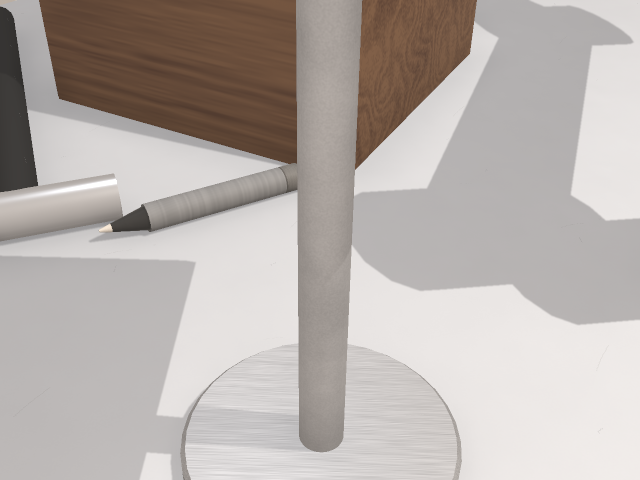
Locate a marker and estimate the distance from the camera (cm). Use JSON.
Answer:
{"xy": [207, 200], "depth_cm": 44.7}

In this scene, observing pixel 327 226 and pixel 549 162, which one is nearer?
pixel 327 226

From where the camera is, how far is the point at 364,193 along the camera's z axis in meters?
0.479

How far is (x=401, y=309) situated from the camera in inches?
15.39

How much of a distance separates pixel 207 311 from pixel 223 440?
0.090 m

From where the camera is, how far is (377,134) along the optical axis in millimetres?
520

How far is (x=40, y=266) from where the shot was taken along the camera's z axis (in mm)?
416

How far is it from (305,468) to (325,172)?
0.422 ft

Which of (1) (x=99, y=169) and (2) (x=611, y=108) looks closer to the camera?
(1) (x=99, y=169)

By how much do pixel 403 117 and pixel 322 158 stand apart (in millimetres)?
338

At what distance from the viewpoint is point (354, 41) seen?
21.3 cm

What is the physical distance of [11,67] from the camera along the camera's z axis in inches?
22.46

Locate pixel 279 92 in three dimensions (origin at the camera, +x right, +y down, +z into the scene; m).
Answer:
(-0.025, -0.091, 0.481)

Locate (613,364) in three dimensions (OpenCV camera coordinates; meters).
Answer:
(0.136, 0.058, 0.361)

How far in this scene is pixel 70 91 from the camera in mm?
572

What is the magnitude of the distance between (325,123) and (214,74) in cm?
29.3

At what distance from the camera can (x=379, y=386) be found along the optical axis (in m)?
0.337
